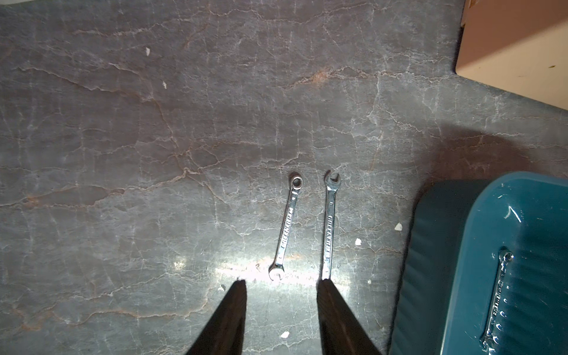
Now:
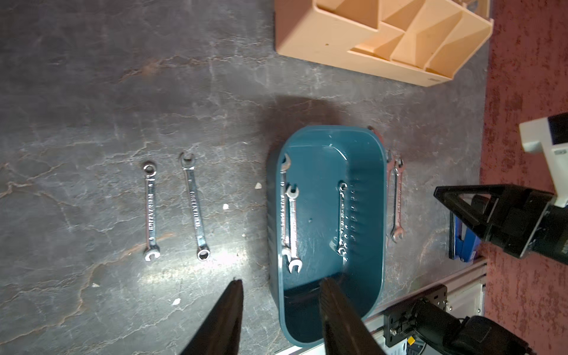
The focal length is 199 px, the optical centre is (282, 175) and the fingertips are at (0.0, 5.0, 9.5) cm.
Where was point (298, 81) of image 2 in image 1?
[473, 109]
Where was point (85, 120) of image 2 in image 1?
[254, 121]
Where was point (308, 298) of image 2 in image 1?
out of view
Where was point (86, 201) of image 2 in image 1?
[235, 201]
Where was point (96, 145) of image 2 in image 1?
[257, 147]
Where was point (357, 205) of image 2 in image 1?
[528, 289]
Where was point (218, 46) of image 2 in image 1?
[391, 60]
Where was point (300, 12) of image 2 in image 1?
[538, 26]
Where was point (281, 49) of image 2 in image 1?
[465, 69]
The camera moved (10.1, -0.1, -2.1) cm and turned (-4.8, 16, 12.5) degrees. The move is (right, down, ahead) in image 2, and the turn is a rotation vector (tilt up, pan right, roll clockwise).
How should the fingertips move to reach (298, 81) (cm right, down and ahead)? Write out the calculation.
Match in image 1: (473, 109)
Lens distortion: small
Corrected for the turn = (473, 109) rotated by (4.8, -16, -12.5) degrees = (375, 75)
Disparity in x = 375 - 298 = 77 px
Pixels from centre = 375 - 282 = 93 px
Depth = (focal length * move right - pixels from centre * move ahead) / disparity = (199 * 10.1 - 93 * (-2.1)) / 77 = (2009.9 - (-195.3)) / 77 = 2205.2 / 77 = 28.6 cm
Right of the camera ~ 2.4 cm
Down from the camera ~ -12.7 cm
Offset = (right, down, depth) - fingertips = (2.4, -12.7, 28.6) - (0.0, 5.0, 9.5) = (2.4, -17.7, 19.1) cm
Between the fingers? no
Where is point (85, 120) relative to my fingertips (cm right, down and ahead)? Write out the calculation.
Match in image 1: (254, 121)
Lens distortion: small
Corrected for the turn = (254, 121) rotated by (4.8, -16, -12.5) degrees = (177, 111)
Disparity in x = 177 - 85 = 92 px
Pixels from centre = 177 - 282 = -105 px
Depth = (focal length * move right - pixels from centre * move ahead) / disparity = (199 * 10.1 - (-105) * (-2.1)) / 92 = (2009.9 - 220.5) / 92 = 1789.4 / 92 = 19.4 cm
Right of the camera ~ -19.3 cm
Down from the camera ~ -5.1 cm
Offset = (right, down, depth) - fingertips = (-19.3, -5.1, 19.4) - (0.0, 5.0, 9.5) = (-19.3, -10.1, 9.9) cm
Between the fingers? no
